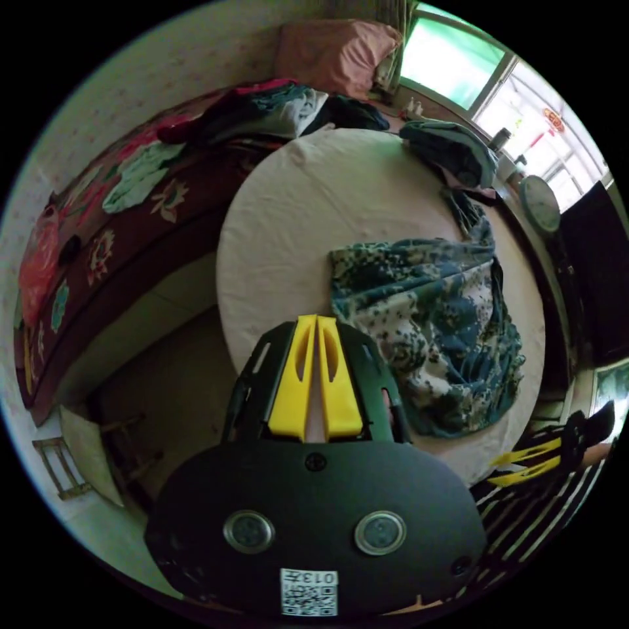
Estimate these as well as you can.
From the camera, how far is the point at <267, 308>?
Looks like 24.6 cm.
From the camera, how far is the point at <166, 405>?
Looks like 88.2 cm.
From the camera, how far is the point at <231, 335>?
Looks like 23.3 cm.
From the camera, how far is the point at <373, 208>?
Looks like 32.3 cm.
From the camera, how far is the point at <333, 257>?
Looks like 27.2 cm.
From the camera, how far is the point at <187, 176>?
Looks like 36.2 cm.
